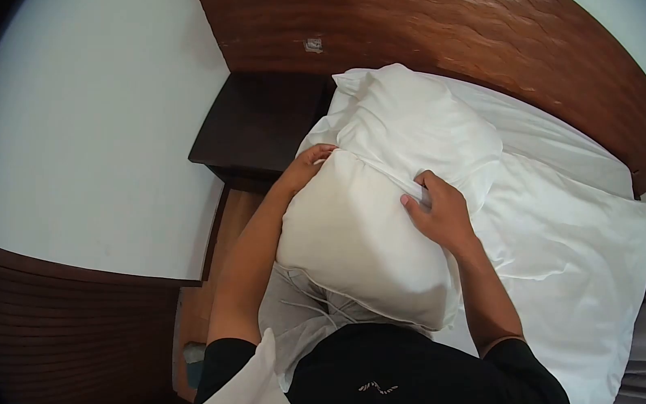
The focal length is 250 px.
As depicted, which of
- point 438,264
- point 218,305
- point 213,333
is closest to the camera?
point 213,333

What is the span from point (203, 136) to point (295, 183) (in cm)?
74.2

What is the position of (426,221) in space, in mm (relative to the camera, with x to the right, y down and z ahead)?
(155, 28, 353)

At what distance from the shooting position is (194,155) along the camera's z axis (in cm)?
93.8

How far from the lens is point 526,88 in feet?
2.25

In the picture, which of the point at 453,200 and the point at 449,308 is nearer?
the point at 453,200

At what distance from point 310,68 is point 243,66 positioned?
340mm

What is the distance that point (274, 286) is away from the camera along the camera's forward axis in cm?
60.1

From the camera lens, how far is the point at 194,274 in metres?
1.02

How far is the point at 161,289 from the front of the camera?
3.823 ft

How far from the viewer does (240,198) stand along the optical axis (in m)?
1.38

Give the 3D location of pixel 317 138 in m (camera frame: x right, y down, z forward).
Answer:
(-0.017, -0.187, 0.718)

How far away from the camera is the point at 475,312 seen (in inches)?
12.88

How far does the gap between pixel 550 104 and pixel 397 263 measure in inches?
41.52

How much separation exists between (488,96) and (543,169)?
12.59 inches

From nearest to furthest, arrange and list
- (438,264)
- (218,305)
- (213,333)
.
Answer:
(213,333)
(218,305)
(438,264)

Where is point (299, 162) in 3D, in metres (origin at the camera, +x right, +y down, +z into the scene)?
(-0.047, -0.078, 0.488)

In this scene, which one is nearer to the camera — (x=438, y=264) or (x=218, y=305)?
(x=218, y=305)

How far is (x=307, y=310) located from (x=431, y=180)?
1.335 ft

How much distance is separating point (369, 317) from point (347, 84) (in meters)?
0.64

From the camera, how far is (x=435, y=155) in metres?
0.40

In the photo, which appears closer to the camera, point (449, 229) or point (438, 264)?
point (449, 229)

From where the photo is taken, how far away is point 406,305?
0.38 m
